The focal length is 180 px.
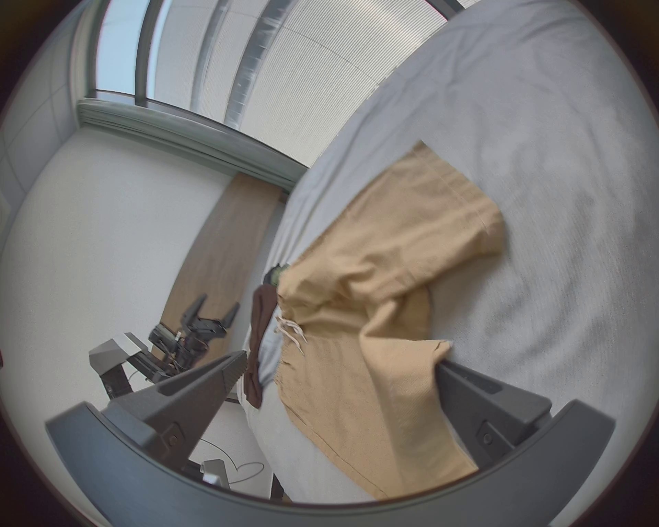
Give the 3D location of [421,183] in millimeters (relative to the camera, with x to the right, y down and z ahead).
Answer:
(118, -102, 198)

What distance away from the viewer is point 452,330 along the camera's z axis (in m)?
0.128

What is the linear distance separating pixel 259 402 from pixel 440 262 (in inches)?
23.11

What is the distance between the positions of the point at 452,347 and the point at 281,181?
143.3 centimetres

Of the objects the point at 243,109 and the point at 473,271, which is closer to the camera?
the point at 473,271

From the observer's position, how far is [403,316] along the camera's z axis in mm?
147

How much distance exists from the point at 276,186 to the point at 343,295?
4.469 feet

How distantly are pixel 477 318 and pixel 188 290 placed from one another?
113.5cm

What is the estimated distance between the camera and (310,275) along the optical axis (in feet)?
0.829

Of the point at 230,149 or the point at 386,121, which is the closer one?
the point at 386,121

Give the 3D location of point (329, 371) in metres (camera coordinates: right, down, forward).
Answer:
(0.001, 0.162, 0.244)

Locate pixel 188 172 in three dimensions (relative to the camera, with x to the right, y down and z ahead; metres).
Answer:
(-1.082, -0.708, 1.056)

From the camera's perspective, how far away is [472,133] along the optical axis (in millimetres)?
151

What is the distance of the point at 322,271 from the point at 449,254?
15.3cm

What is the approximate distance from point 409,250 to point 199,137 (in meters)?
1.485

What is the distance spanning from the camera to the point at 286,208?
1.244m

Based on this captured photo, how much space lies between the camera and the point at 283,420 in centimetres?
29.8

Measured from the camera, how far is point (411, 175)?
221mm

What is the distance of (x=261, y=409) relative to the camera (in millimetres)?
414

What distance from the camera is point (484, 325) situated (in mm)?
105

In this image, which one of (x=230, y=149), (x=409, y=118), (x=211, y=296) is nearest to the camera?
(x=409, y=118)

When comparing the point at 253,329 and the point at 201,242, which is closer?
the point at 253,329

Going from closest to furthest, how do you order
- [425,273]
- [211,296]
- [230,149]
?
[425,273], [211,296], [230,149]
